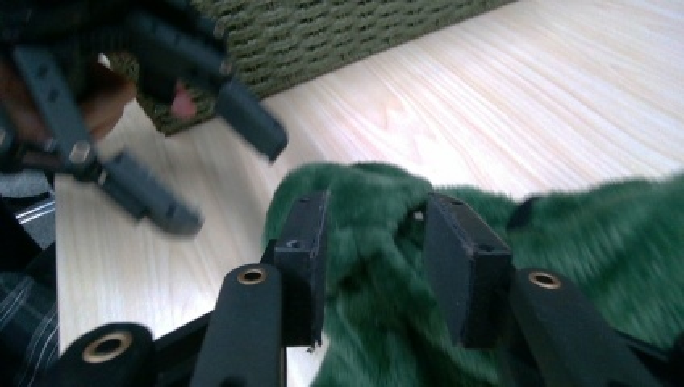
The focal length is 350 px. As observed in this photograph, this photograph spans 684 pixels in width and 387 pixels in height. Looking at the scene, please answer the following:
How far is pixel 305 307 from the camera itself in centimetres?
7.4

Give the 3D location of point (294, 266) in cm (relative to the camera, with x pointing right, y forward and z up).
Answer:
(-0.9, 7.2, -1.5)

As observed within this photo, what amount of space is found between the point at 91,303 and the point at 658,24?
476mm

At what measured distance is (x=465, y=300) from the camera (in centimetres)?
7.5

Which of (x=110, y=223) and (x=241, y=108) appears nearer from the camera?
(x=241, y=108)

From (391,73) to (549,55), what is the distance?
13.1 cm

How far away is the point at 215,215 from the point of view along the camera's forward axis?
231 millimetres

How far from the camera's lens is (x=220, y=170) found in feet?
0.831

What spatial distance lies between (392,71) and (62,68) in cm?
22.8

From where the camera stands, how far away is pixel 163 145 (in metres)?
0.275

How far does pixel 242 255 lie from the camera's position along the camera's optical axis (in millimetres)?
211

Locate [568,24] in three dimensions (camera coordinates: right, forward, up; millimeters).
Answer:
(205, 312, 153)

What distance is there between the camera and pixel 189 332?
6.3 cm

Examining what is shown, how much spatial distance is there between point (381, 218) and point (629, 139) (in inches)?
7.95

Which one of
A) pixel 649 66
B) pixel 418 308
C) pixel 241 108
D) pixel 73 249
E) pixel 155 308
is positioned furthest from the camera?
pixel 649 66

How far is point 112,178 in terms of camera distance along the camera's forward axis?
128 mm

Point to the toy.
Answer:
[612, 242]

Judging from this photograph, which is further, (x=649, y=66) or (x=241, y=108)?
(x=649, y=66)
